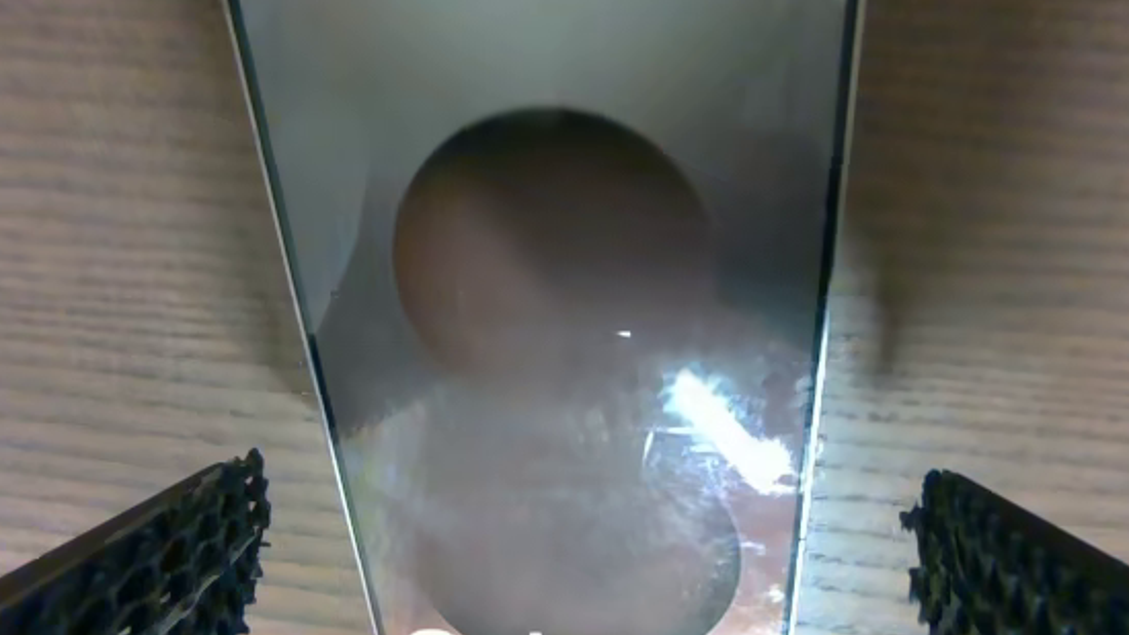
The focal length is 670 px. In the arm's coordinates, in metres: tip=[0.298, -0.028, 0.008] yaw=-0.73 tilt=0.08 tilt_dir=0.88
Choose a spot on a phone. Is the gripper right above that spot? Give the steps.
Phone: pixel (555, 210)
Where the gripper would land: (597, 448)
Offset right in the image ≈ -0.006 m
Offset up in the image ≈ 0.040 m
Image right, in the arm's axes = (cos(yaw), sin(yaw)) = (cos(-0.73), sin(-0.73)) = (0.745, -0.667)
Image up, in the arm's axes = (-sin(yaw), cos(yaw)) = (0.667, 0.745)
Move = offset right × image right + offset up × image up = -0.006 × (0.745, -0.667) + 0.040 × (0.667, 0.745) = (0.022, 0.034) m
New position = tip + move = (0.298, -0.028) + (0.022, 0.034) = (0.320, 0.006) m
Length of the move = √(0.022² + 0.034²) = 0.040 m
Lined up (within 0.02 m)? 0.040 ≥ 0.02, so no
